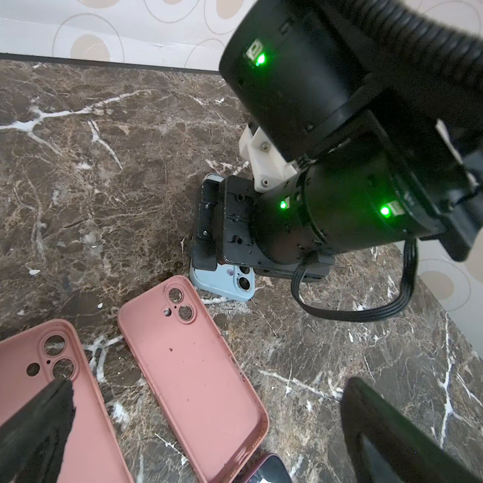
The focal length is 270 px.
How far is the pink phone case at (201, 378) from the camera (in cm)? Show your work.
Real size ≈ 7.7 cm
Edge pixels: (158, 401), (236, 361)
Size in the image = √((236 - 158)² + (401 - 361)²) = 88 px
Depth = focal length · real size / size in the image = 270 · 7.7 / 88 = 23.6 cm
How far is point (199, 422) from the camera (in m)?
0.216
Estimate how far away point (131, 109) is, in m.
0.355
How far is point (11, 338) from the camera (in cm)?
18.2
